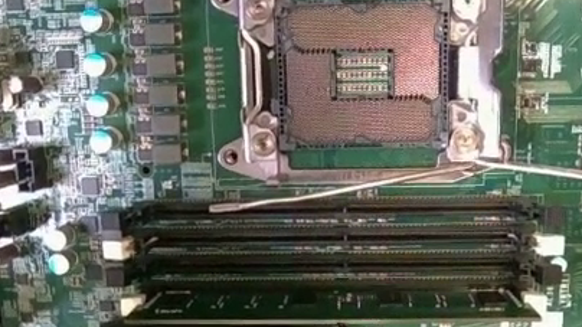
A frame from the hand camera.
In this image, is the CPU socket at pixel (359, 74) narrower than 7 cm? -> Yes.
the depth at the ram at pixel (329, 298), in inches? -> The camera is separated from the ram at pixel (329, 298) by 7.8 in.
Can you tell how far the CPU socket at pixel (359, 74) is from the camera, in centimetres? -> In this image, the depth of the CPU socket at pixel (359, 74) is roughly 19.5 cm.
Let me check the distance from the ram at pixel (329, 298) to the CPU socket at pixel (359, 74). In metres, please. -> The ram at pixel (329, 298) and the CPU socket at pixel (359, 74) are 0.079 m apart.
